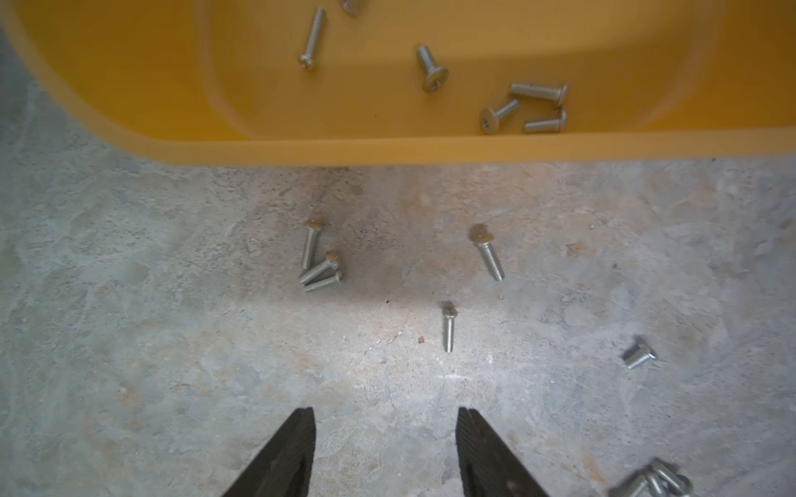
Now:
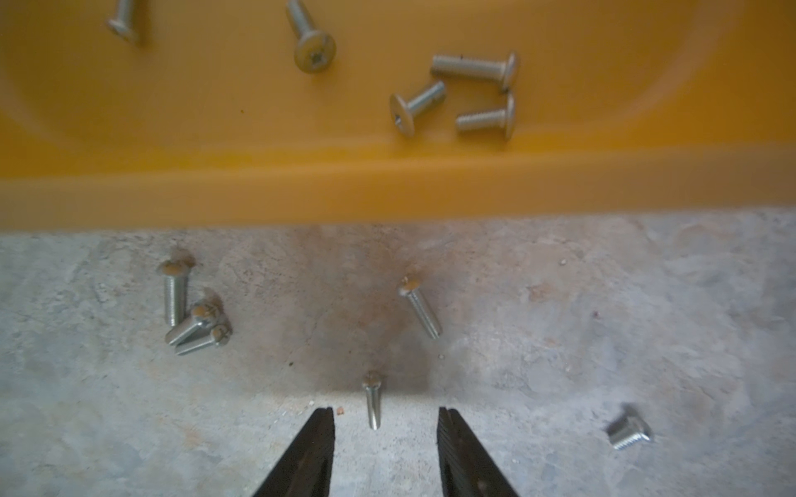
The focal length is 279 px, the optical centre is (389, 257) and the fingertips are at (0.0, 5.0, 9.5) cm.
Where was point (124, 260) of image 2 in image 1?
[272, 220]
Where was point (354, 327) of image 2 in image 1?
[438, 273]
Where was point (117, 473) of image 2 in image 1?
[238, 391]
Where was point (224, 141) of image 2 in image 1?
[361, 136]
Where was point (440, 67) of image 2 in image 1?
[516, 91]
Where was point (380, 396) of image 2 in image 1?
[452, 328]
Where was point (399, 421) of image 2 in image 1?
[465, 348]
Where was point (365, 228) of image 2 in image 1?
[452, 200]
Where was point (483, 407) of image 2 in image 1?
[530, 337]
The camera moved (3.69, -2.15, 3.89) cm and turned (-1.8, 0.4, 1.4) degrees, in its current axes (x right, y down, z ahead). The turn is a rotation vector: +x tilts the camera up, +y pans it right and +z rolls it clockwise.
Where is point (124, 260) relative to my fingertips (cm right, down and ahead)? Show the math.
Match in image 1: (272, 220)
Lens distortion: small
With the camera's turn undone = (272, 220) rotated by (1.8, -0.4, -1.4) degrees = (268, 214)
Shift in x = 268 - 124 = 144 px
Pixels from centre = 268 - 389 = -121 px
Depth = (focal length * move right - pixels from centre * move ahead) / shift = (279 * 3.69 - (-121) * 3.89) / 144 = (1029.51 - (-470.69)) / 144 = 1500.2 / 144 = 10.4 cm
Right of the camera = (x - centre x) * depth / focal length = (124 - 389) * 10.4 / 279 = -9.9 cm
Down from the camera = (y - centre y) * depth / focal length = (260 - 257) * 10.4 / 279 = 0.1 cm
Offset = (right, down, depth) - fingertips = (-9.9, 0.1, 10.4) - (0.0, 5.0, 9.5) = (-9.9, -4.9, 0.9) cm
Between the fingers? no
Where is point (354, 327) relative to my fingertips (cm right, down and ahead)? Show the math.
Match in image 1: (438, 273)
Lens distortion: small
With the camera's turn undone = (438, 273) rotated by (1.8, -0.4, -1.4) degrees = (436, 263)
Shift in x = 436 - 354 = 82 px
Pixels from centre = 436 - 389 = 47 px
Depth = (focal length * move right - pixels from centre * move ahead) / shift = (279 * 3.69 - 47 * 3.89) / 82 = (1029.51 - 182.83) / 82 = 846.68 / 82 = 10.3 cm
Right of the camera: about -1.3 cm
Down from the camera: about 2.4 cm
Offset = (right, down, depth) - fingertips = (-1.3, 2.4, 10.3) - (0.0, 5.0, 9.5) = (-1.3, -2.6, 0.8) cm
Between the fingers? no
